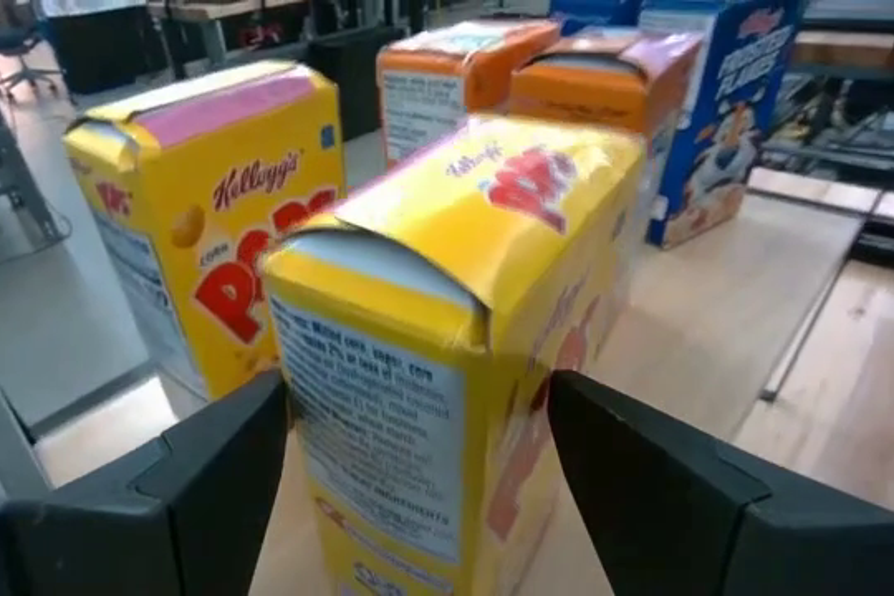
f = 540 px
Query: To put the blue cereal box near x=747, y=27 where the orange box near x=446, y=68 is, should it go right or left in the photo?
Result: left
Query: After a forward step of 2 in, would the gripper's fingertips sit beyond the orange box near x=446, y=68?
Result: no
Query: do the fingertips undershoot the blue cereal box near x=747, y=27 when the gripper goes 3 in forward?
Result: yes
